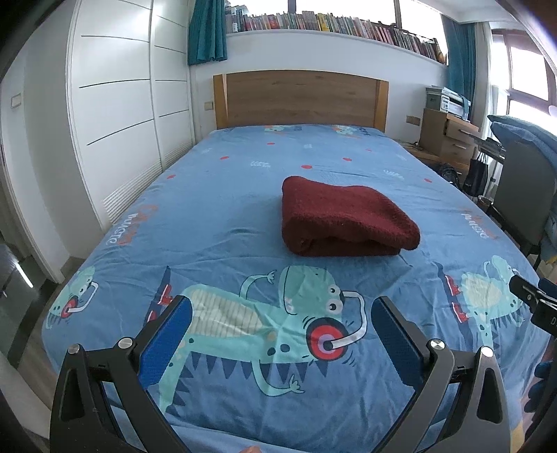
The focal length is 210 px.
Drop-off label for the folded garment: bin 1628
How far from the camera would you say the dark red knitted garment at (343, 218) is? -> By my estimate, the dark red knitted garment at (343, 218) is 353 millimeters from the camera.
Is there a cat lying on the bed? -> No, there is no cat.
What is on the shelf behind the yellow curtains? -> The curtains are teal, not yellow; books are on the shelf by them.
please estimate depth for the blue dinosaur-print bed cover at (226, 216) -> The camera depth at the blue dinosaur-print bed cover at (226, 216) is 523 millimeters.
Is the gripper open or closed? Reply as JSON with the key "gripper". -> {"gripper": "open"}
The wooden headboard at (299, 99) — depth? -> The depth of the wooden headboard at (299, 99) is 1649 millimeters.
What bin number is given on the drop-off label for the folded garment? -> Bin 1628
